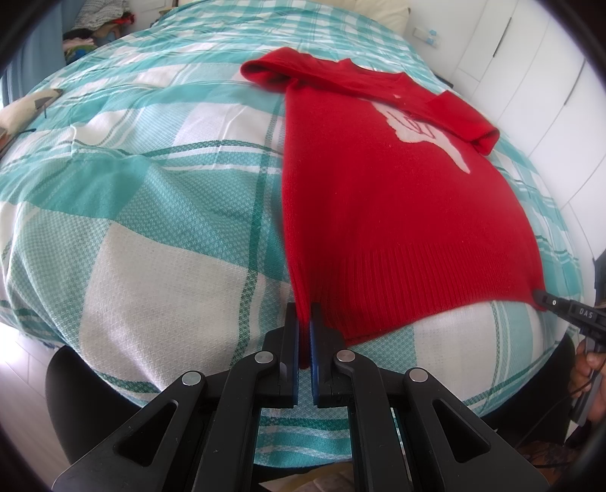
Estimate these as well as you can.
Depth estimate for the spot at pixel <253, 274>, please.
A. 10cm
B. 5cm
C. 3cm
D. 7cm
A
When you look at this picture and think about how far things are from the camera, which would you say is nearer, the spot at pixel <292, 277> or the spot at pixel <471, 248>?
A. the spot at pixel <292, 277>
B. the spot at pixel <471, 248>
A
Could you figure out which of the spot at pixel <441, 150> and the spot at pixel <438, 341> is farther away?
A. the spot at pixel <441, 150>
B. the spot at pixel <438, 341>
A
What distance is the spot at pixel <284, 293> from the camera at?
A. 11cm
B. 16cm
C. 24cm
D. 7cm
A
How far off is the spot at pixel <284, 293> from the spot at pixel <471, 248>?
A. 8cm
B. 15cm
B
